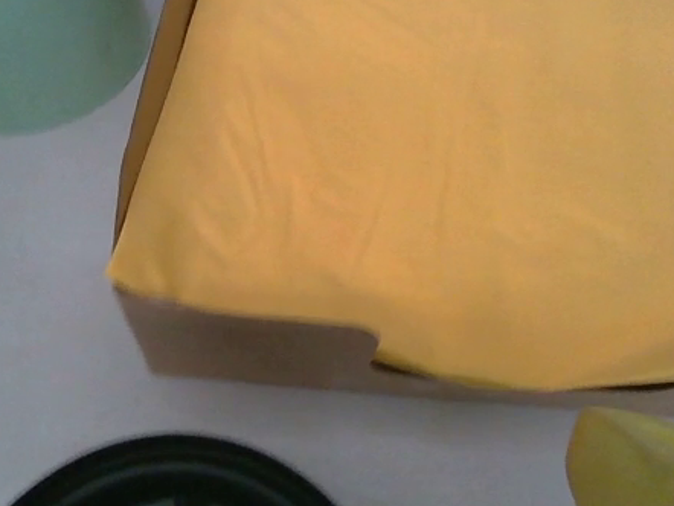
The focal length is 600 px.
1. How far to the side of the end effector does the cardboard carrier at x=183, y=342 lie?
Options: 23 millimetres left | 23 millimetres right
23 millimetres left
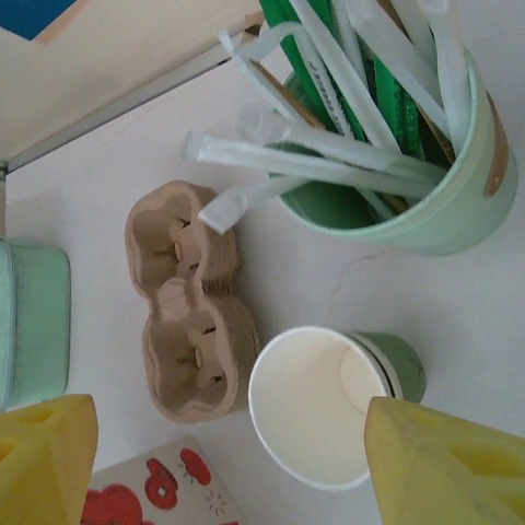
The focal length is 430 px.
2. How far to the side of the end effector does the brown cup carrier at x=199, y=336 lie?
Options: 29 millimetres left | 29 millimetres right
29 millimetres left
